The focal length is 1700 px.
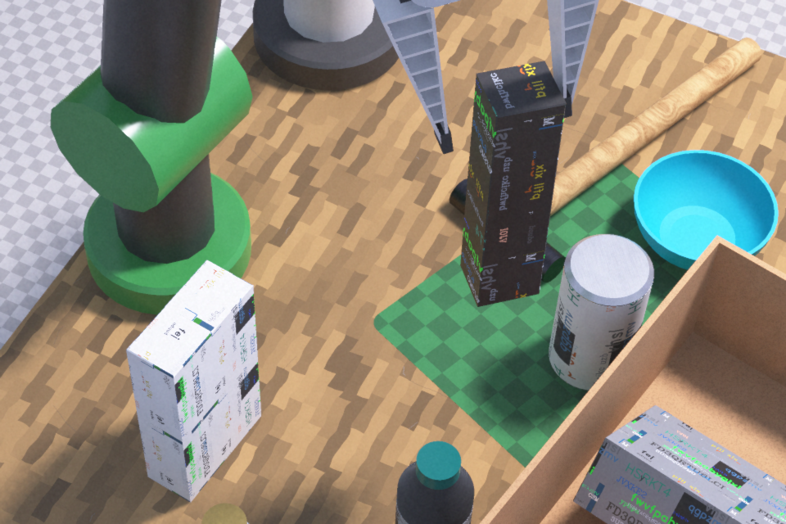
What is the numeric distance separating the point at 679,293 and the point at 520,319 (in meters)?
0.166

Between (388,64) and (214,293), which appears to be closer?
(214,293)

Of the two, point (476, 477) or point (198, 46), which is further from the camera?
point (476, 477)

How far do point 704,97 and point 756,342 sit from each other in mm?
275

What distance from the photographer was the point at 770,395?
4.347 feet

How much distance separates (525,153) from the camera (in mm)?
1021

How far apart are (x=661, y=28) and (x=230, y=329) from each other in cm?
59.8

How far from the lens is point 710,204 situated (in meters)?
1.434

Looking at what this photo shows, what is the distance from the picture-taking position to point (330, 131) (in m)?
1.481

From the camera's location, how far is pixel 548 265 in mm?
1369

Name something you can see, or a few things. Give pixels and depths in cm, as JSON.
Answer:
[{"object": "can", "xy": [598, 306], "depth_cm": 123.4}, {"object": "bottle", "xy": [435, 488], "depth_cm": 113.3}]

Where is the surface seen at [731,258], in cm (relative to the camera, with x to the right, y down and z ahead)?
(25.3, -0.3, 126.9)

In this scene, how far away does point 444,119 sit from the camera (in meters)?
0.994

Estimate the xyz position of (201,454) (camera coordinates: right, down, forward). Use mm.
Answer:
(-139, 140, 1230)

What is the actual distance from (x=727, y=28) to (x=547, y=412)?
1.251m

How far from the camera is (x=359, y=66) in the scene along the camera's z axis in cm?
148.9

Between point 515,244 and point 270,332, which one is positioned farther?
point 270,332

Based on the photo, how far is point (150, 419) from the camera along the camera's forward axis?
119.2 cm
